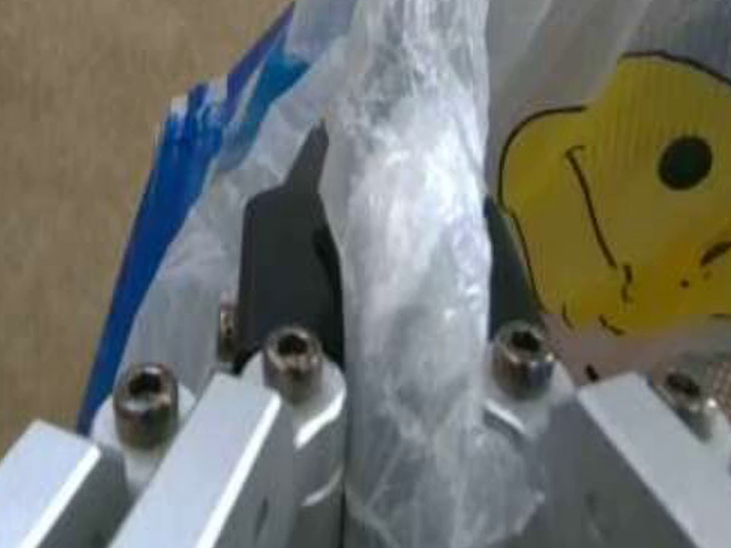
How far back from the lens is the surface at 376,96?

approximately 4.1 inches

How far back from the lens is the surface at 671,6?

approximately 7.6 inches

How far back from the lens is the surface at 680,295?

approximately 9.5 inches

How far back from the lens is the surface at 425,50?

approximately 4.1 inches

How far back from the lens is the surface at 631,102?

approximately 8.4 inches

How far back from the lens is the surface at 646,292?

approximately 9.7 inches

If I'm looking through this camera, how far away is the surface at 204,311?

approximately 5.5 inches

